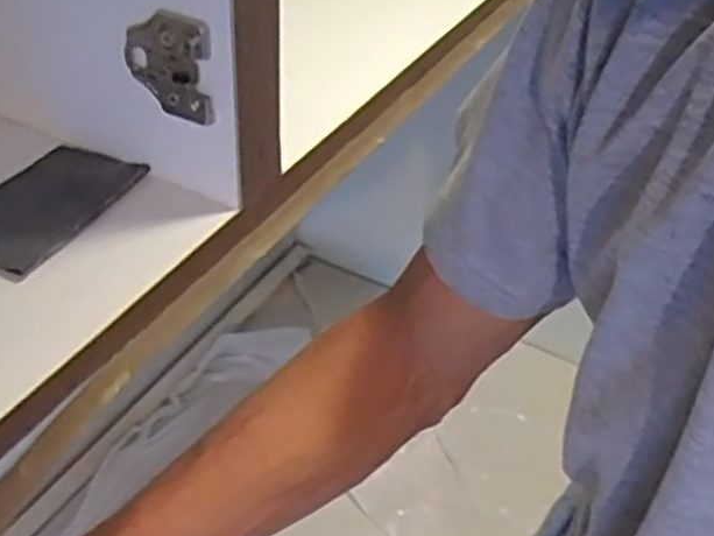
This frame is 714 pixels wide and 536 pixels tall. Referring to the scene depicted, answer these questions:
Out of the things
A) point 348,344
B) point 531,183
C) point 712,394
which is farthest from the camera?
point 348,344

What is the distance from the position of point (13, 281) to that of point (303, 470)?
17.3 centimetres

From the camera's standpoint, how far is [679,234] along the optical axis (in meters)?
0.253

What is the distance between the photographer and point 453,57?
0.644m

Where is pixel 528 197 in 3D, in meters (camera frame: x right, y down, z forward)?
(0.071, -0.029, 0.349)

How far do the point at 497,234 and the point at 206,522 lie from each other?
0.673 ft

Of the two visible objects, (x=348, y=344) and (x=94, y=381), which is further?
(x=348, y=344)

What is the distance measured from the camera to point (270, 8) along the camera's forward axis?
0.400 meters

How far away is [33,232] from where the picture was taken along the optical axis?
1.353 feet

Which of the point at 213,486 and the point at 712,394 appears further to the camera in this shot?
the point at 213,486

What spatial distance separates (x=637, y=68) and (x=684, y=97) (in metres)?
0.023

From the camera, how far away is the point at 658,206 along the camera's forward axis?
26.1cm

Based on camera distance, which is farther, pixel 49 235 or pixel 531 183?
pixel 49 235

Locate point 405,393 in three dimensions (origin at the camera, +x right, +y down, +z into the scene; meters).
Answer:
(0.026, 0.067, 0.447)

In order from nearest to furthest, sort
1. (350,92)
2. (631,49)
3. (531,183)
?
(631,49) → (531,183) → (350,92)

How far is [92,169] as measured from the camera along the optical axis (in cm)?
46.4

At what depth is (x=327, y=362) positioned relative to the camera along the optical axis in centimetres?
44.7

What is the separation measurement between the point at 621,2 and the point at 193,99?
0.213 metres

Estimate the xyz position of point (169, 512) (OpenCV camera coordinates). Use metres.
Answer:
(-0.094, 0.123, 0.417)

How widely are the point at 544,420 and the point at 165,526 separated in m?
0.730

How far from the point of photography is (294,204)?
1.593 ft

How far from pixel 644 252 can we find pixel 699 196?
0.026m

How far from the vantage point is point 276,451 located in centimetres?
43.2
